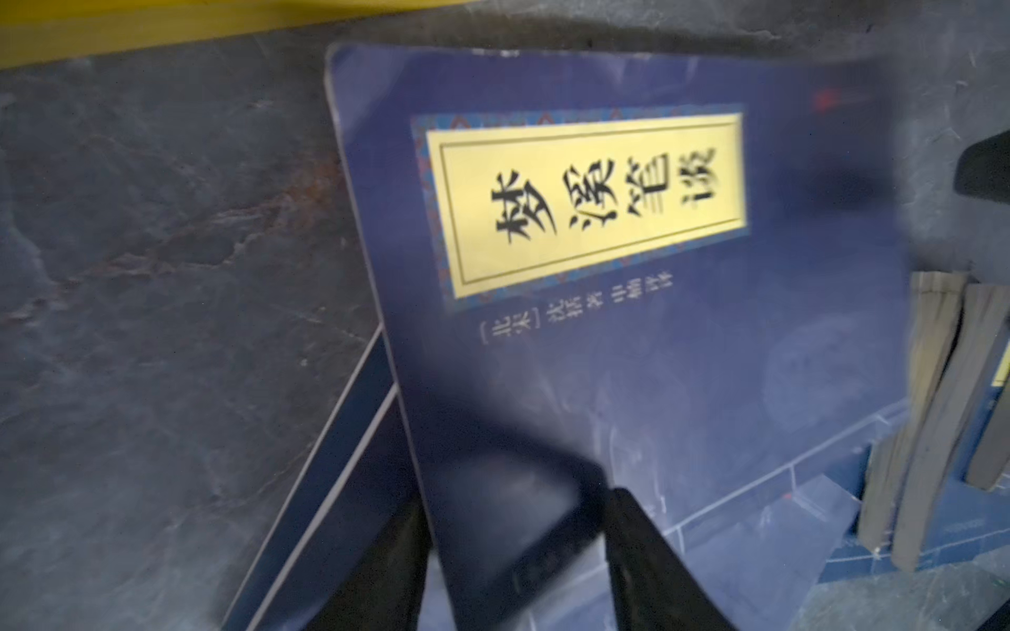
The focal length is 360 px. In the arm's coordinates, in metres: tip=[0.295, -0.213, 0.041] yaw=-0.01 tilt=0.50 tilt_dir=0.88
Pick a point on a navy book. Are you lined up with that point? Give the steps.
Navy book: pixel (629, 222)
Going straight down, the gripper lands at: (508, 516)
Gap right in the image ~ 0.030 m
Gap up in the image ~ 0.072 m
Image right, in the arm's axes = (cos(yaw), sin(yaw)) = (cos(-0.01), sin(-0.01)) = (1.000, -0.010)
Image up, in the arm's axes = (-sin(yaw), cos(yaw)) = (0.010, 1.000)
Move = gap right * image right + gap up * image up = 0.030 * (1.000, -0.010) + 0.072 * (0.010, 1.000) = (0.031, 0.072) m
New position = tip + move = (0.295, -0.213) + (0.031, 0.072) = (0.326, -0.141) m
Distance to move = sqrt(0.031**2 + 0.072**2) = 0.078 m
Lined up (within 0.02 m)? 0.078 >= 0.02, so no
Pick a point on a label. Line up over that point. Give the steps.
Label: pixel (555, 198)
Going straight down, the gripper lands at: (508, 516)
Gap right in the image ~ 0.008 m
Gap up in the image ~ 0.076 m
Image right, in the arm's axes = (cos(yaw), sin(yaw)) = (cos(-0.01), sin(-0.01)) = (1.000, -0.010)
Image up, in the arm's axes = (-sin(yaw), cos(yaw)) = (0.010, 1.000)
Move = gap right * image right + gap up * image up = 0.008 * (1.000, -0.010) + 0.076 * (0.010, 1.000) = (0.009, 0.076) m
New position = tip + move = (0.295, -0.213) + (0.009, 0.076) = (0.304, -0.137) m
Distance to move = sqrt(0.009**2 + 0.076**2) = 0.077 m
Lined up already (within 0.02 m)? 0.077 >= 0.02, so no
